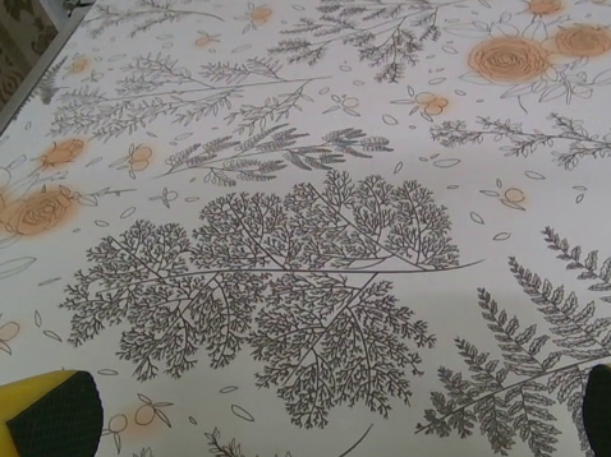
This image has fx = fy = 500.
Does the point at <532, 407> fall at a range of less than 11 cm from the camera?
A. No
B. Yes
A.
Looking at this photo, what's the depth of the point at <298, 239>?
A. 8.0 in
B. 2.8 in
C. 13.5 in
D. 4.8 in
A.
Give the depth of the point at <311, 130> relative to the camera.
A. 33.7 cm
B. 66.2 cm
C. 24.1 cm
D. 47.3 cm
C.
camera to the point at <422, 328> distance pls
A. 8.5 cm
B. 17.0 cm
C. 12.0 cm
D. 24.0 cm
B.
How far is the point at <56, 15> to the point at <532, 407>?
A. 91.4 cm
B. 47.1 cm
B.
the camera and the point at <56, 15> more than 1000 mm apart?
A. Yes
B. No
B.
